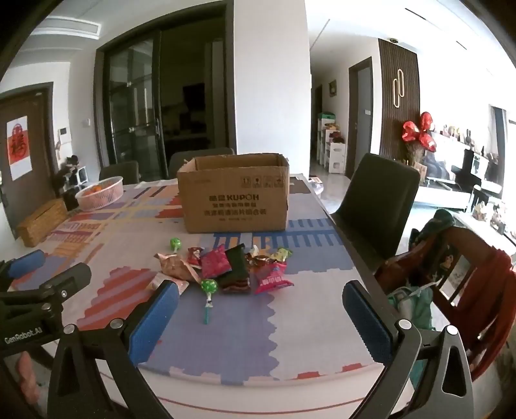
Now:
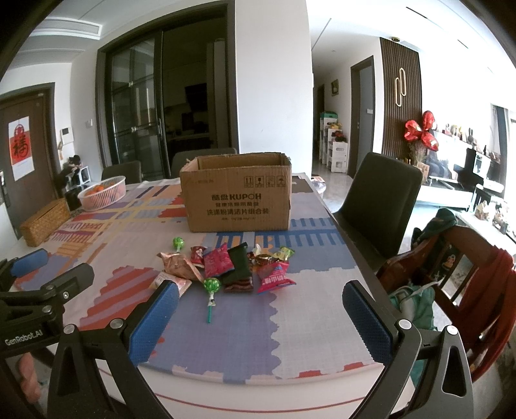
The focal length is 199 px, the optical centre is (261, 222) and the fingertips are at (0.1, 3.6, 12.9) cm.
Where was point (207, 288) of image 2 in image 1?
[205, 289]
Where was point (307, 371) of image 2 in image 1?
[305, 373]
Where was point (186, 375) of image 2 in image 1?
[183, 376]
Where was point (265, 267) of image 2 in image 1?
[263, 267]
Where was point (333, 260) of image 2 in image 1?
[331, 261]
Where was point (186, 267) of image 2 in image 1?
[183, 268]
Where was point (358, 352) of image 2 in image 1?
[357, 352]
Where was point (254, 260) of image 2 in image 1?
[252, 261]
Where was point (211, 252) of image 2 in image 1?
[209, 253]
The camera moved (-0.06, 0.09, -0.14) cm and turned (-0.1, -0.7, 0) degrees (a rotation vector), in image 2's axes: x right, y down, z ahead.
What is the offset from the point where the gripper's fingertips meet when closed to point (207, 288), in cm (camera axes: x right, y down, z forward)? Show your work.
Match in image 1: (205, 289)
Lens distortion: small
Without the rotation = (205, 289) rotated by (0.1, 0.7, 0) degrees = (208, 288)
Parallax in x = 208 - 207 = 1 px, too small to triangulate
Depth ≈ 28.5 cm
Right of the camera ≈ -8.2 cm
Down from the camera ≈ 10.2 cm
From the fingertips = (right, down, depth) - fingertips = (-8.2, 10.2, 28.5) - (0.1, 3.6, 12.9) = (-8.3, 6.6, 15.6) cm
Between the fingers? no
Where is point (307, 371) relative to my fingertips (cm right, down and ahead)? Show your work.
Match in image 1: (305, 373)
Lens distortion: too large to triangulate
Depth ≈ 17.8 cm
Right of the camera ≈ 5.3 cm
Down from the camera ≈ 17.4 cm
From the fingertips = (right, down, depth) - fingertips = (5.3, 17.4, 17.8) - (0.1, 3.6, 12.9) = (5.2, 13.8, 4.9) cm
Between the fingers? no
